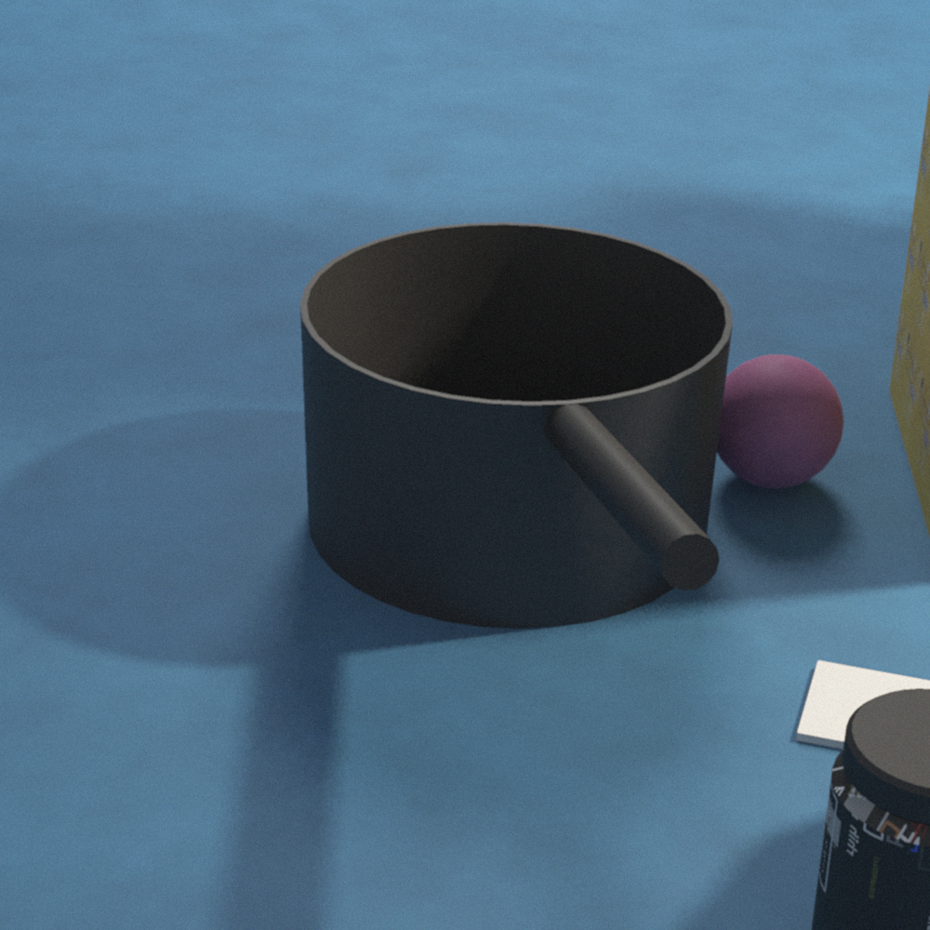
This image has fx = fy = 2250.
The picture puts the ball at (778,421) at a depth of 43.1 inches.
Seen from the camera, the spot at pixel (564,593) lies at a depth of 39.8 inches.
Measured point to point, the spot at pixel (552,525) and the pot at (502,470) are 1.4 inches apart.
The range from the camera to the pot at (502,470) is 38.4 inches.
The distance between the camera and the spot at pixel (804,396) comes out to 43.2 inches.
